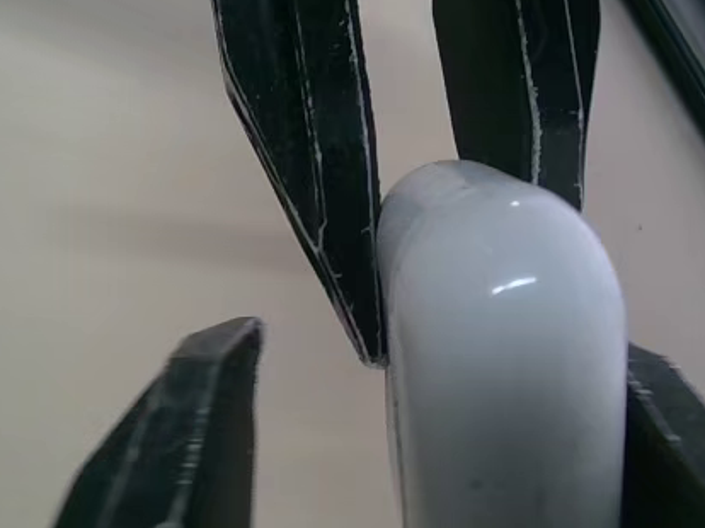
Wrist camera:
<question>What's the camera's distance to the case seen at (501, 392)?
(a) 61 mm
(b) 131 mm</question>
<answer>(a) 61 mm</answer>
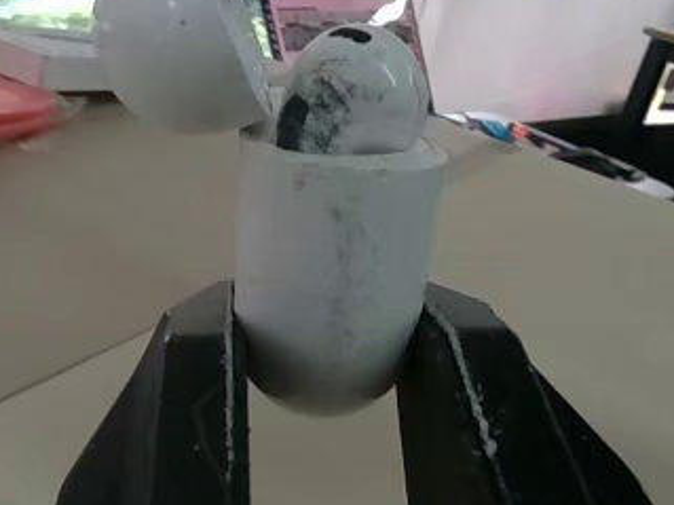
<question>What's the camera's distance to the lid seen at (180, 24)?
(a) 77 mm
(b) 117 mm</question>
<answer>(a) 77 mm</answer>
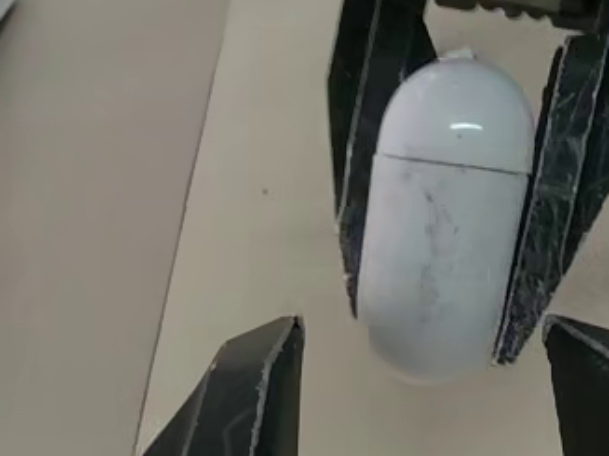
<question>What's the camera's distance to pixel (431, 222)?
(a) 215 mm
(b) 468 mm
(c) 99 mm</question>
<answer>(c) 99 mm</answer>
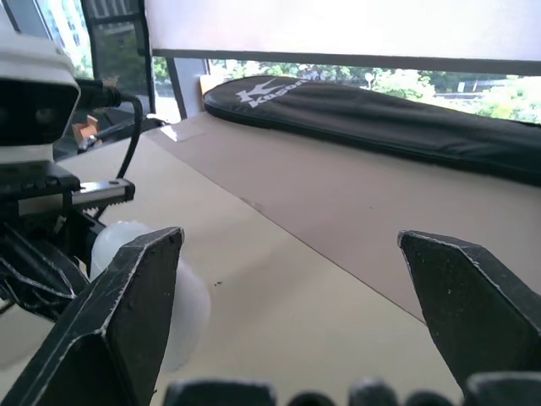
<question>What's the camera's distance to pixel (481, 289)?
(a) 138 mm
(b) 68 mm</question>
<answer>(b) 68 mm</answer>
